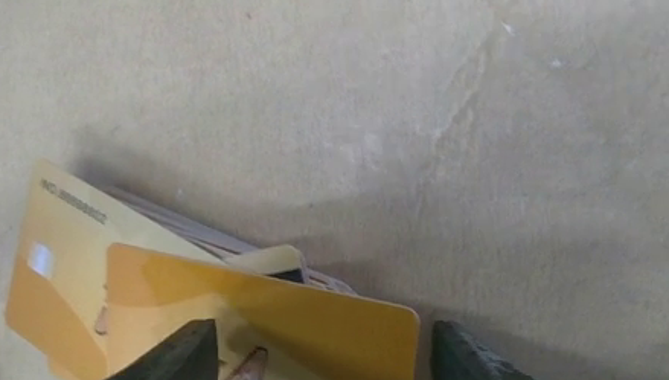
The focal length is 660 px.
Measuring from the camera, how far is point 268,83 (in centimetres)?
16.7

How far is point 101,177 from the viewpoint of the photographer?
197 mm

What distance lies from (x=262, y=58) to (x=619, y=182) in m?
0.088

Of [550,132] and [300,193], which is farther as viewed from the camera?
[300,193]

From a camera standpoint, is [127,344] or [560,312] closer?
[560,312]

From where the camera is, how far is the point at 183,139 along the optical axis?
18.1 cm

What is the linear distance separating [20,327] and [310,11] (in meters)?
0.122

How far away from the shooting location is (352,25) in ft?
0.510

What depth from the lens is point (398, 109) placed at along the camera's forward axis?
152 millimetres

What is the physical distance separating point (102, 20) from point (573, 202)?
0.450ft

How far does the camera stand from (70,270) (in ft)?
0.579

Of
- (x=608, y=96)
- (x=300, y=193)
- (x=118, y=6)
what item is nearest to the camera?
(x=608, y=96)

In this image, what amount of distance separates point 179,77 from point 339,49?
1.92 inches

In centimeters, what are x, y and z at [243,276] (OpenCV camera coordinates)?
(-2.1, 2.0, 14.8)

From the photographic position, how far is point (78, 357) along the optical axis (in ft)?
0.587

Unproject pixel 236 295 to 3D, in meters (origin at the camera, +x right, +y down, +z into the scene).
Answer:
(-0.022, 0.024, 0.149)

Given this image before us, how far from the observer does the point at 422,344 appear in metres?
0.154

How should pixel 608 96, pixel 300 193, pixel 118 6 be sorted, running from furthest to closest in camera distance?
pixel 118 6
pixel 300 193
pixel 608 96

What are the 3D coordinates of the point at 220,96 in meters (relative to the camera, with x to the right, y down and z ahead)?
(-0.030, -0.024, 0.174)

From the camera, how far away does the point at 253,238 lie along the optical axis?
17.4 cm

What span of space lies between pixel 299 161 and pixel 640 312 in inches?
3.31

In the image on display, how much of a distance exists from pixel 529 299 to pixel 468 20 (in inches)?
2.41

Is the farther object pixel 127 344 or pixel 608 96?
pixel 127 344
